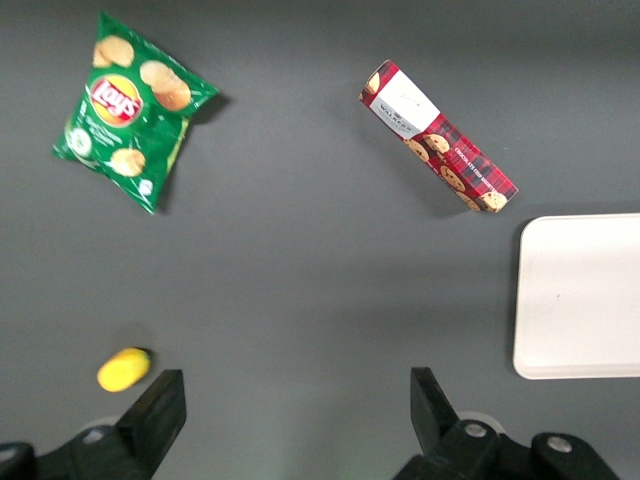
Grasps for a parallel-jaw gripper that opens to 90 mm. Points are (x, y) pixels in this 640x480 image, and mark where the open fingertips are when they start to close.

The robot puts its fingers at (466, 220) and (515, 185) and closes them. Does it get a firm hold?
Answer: No

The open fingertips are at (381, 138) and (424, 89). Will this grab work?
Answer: No

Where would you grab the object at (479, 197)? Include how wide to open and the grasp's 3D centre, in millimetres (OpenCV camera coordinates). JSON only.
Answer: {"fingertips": [[419, 163], [457, 113]], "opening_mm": 77, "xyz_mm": [149, -138, 502]}

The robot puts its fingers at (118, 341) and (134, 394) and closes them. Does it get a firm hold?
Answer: Yes

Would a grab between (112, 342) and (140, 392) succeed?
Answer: Yes

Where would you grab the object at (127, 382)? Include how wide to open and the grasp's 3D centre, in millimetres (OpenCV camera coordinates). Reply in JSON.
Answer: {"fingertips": [[108, 352], [143, 382]], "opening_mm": 71, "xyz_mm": [-304, 189, 596]}

